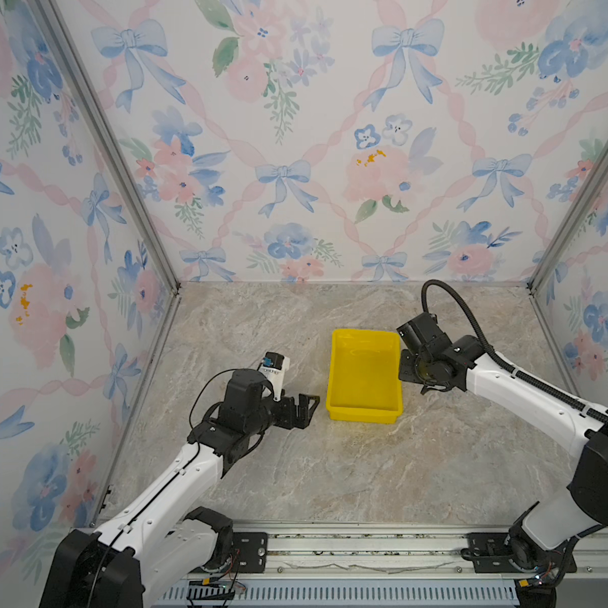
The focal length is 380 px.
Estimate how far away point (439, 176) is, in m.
0.978
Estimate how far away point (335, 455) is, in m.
0.884
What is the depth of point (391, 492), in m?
0.834
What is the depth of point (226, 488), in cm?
83.8
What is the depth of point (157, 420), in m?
0.938
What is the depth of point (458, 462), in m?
0.875
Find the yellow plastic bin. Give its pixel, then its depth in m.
(364, 387), 0.994 m
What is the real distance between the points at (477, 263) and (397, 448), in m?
0.652
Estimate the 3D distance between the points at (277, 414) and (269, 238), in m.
0.593
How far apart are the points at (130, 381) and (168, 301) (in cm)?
32.4
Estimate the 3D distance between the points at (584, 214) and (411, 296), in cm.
50.9
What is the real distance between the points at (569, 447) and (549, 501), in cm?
15.9
